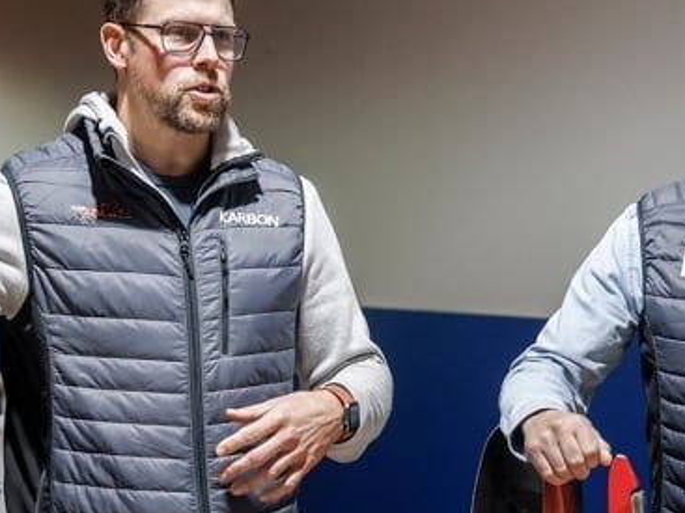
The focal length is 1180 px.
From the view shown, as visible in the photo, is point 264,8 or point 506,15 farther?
point 264,8

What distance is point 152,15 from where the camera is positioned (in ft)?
6.31

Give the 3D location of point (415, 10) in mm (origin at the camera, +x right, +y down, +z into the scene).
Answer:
(208, -704, 3359)

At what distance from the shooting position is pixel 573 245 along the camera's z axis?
300 centimetres

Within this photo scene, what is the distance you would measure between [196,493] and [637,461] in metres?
1.37

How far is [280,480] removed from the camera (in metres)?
1.83

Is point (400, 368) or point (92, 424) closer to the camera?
point (92, 424)

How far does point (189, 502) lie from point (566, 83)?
5.39ft

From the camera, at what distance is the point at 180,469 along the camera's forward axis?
1.82 meters

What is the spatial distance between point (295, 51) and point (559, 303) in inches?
47.9

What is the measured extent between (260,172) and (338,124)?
5.29ft

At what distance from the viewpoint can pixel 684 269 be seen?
6.29ft

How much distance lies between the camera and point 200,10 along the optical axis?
1924 mm

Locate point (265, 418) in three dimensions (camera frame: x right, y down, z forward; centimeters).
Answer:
(-11, 24, 176)

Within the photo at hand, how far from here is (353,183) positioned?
3565 millimetres

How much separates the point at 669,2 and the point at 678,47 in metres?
0.11

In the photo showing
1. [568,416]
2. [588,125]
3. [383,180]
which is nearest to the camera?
[568,416]

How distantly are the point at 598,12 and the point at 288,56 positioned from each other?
112 centimetres

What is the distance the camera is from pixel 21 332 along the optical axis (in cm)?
188

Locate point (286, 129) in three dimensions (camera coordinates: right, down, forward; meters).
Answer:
(-0.18, -0.40, 3.72)

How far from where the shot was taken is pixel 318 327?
79.2 inches

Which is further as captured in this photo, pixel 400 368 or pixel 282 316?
pixel 400 368

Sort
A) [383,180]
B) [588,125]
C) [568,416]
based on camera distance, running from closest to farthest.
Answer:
[568,416], [588,125], [383,180]
